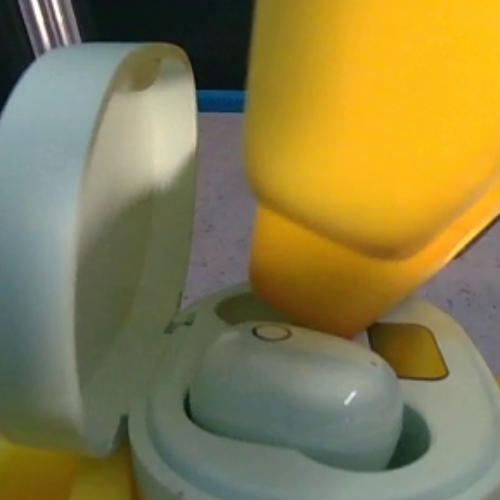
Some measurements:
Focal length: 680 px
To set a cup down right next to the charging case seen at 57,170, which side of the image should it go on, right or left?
left
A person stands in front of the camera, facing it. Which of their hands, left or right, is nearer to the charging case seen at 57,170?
right
